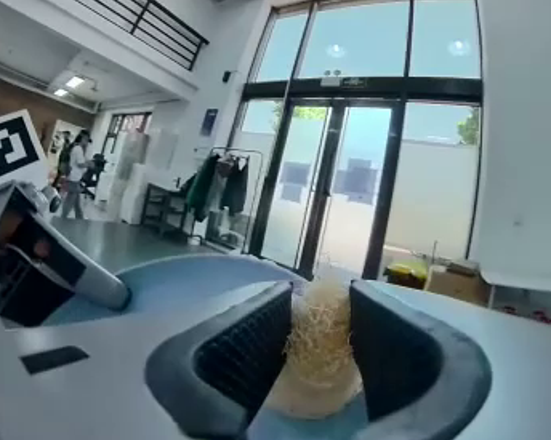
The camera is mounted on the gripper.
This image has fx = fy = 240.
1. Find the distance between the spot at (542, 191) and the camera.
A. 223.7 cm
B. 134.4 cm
B
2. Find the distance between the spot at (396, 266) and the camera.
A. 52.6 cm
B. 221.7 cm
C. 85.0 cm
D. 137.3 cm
B
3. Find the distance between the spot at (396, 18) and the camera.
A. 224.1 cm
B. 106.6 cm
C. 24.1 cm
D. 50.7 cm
A
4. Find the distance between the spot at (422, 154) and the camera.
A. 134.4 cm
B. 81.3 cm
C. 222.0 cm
C
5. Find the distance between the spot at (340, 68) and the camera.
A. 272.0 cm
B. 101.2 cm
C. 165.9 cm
A
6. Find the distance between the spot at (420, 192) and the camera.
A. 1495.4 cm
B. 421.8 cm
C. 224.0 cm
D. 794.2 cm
C
